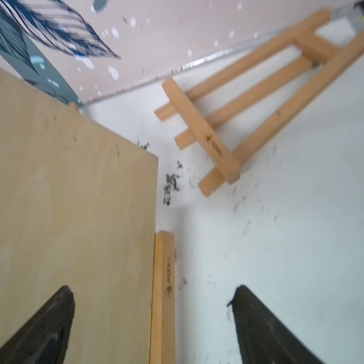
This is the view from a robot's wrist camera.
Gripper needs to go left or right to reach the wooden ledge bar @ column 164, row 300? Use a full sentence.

Relative to the end effector, the wooden ledge bar @ column 164, row 300 falls on the right.

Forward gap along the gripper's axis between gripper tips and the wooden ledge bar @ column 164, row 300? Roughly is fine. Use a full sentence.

Moving straight along its axis, the tool tip reaches the level of the wooden ledge bar @ column 164, row 300 after 7cm.

